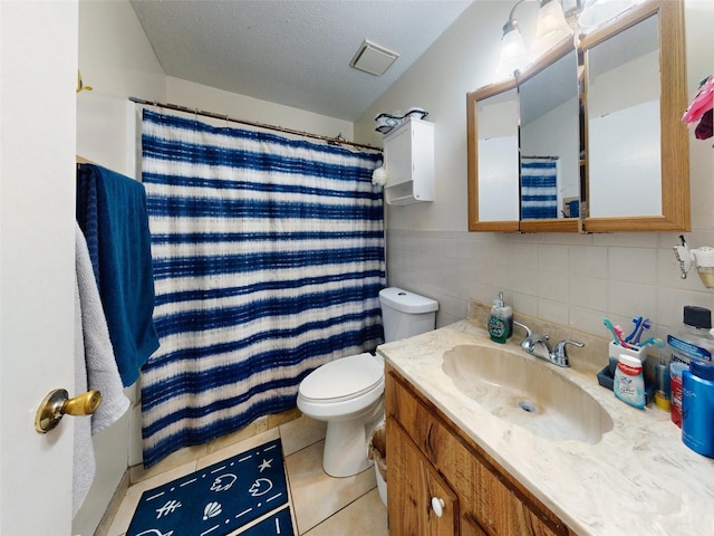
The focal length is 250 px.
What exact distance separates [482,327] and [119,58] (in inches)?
78.5

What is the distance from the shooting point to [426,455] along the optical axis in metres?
0.75

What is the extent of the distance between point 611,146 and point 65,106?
1289mm

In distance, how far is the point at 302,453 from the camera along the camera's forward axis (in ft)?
4.74

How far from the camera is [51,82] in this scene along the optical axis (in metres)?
0.40

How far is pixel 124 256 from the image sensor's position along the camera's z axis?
2.84 ft

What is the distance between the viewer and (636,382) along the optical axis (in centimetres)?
64

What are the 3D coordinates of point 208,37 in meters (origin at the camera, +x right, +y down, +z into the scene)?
(-0.79, -1.22, 1.35)

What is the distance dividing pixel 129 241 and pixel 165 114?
0.80m

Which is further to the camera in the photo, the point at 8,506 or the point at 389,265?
the point at 389,265

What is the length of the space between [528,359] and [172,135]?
1.88 m

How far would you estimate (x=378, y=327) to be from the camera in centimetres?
203

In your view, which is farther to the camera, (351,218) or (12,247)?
(351,218)

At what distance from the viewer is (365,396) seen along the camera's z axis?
1.24 m

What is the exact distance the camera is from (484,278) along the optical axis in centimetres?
120

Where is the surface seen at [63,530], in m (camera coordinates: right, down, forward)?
(-0.50, 0.45, 0.44)

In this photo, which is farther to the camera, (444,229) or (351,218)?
(351,218)

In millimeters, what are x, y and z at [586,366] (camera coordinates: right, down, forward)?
(747, 322, 830)

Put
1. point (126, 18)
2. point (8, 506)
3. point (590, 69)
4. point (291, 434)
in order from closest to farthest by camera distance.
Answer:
1. point (8, 506)
2. point (590, 69)
3. point (126, 18)
4. point (291, 434)

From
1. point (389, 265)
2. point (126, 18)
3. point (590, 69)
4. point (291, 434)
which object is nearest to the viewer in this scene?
point (590, 69)

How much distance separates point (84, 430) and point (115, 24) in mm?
1510

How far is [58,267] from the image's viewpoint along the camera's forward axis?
0.43 metres

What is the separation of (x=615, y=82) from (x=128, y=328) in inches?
64.5
